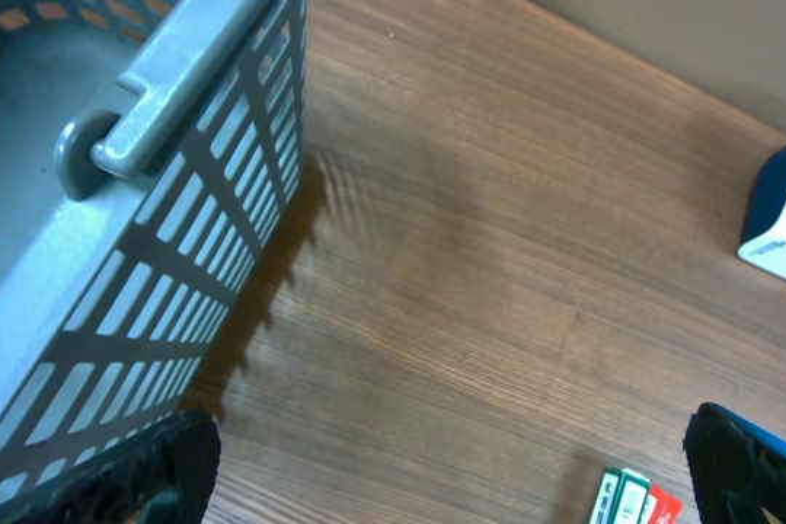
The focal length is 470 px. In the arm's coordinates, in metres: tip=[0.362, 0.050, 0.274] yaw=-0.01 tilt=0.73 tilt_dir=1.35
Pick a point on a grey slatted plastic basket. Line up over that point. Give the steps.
Grey slatted plastic basket: pixel (157, 121)
Going straight down, the gripper lands at: (384, 396)
Offset right in the picture: about -0.072 m
Offset up in the picture: about 0.073 m
Picture right, in the arm's axes = (cos(yaw), sin(yaw)) = (cos(-0.01), sin(-0.01)) = (1.000, -0.010)
Picture up, in the arm's axes = (-sin(yaw), cos(yaw)) = (0.010, 1.000)
Move = offset right * picture right + offset up * picture up = -0.072 * (1.000, -0.010) + 0.073 * (0.010, 1.000) = (-0.071, 0.074) m
Target = tip + move = (0.362, 0.050) + (-0.071, 0.074) = (0.291, 0.124) m
Distance to move = sqrt((-0.071)^2 + 0.074^2) = 0.103 m
Already lined up (within 0.02 m)? 0.103 >= 0.02, so no
